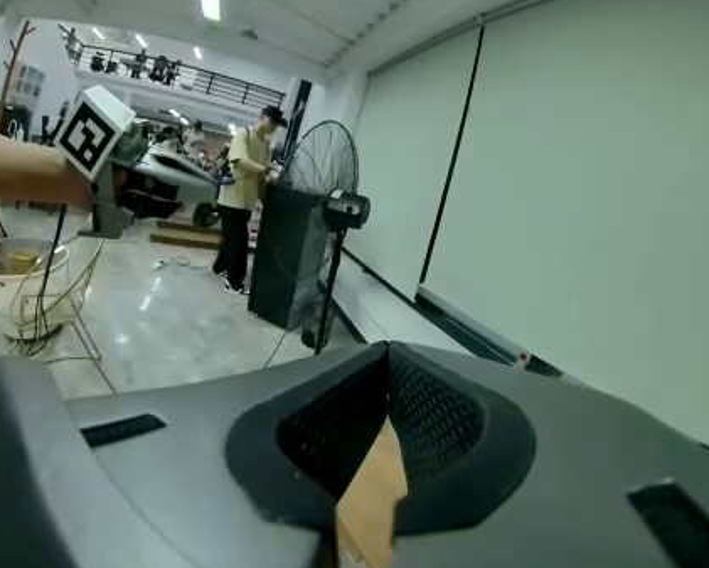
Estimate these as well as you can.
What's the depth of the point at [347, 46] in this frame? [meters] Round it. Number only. 2.32
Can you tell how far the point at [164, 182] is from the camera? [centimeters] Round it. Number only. 24
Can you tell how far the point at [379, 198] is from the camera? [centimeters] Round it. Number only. 214
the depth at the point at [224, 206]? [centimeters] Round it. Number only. 196
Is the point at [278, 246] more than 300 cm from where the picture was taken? No
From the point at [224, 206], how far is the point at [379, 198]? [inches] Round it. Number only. 52
